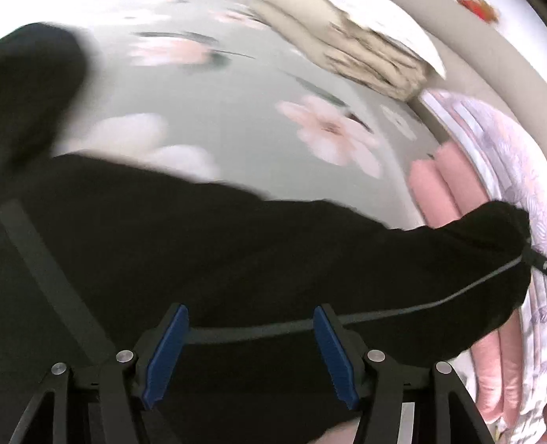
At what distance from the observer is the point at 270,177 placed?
0.900 ft

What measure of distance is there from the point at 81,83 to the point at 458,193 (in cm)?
62.8

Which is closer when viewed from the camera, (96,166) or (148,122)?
(96,166)

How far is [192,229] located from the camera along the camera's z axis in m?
0.196

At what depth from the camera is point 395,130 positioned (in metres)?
0.552

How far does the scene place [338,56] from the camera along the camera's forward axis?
53.8 centimetres

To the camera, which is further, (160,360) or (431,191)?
(431,191)

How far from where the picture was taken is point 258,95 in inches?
13.91

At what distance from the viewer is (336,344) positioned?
83 millimetres

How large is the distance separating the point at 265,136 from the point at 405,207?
267mm

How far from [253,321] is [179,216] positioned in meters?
0.107

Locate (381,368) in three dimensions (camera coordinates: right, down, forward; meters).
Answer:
(0.037, 0.048, 0.065)

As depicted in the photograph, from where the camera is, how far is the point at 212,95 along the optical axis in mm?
309

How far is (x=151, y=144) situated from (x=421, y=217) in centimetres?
44.4

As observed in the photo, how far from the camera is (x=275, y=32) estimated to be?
0.613m

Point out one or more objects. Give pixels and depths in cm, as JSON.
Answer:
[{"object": "folded pink blanket", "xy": [452, 187], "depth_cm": 34.4}, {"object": "black jacket", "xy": [218, 250], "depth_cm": 19.5}, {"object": "bed", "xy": [242, 140], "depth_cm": 28.6}]

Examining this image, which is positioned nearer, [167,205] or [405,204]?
[167,205]

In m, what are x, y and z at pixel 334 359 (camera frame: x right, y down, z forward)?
(0.025, 0.052, 0.081)
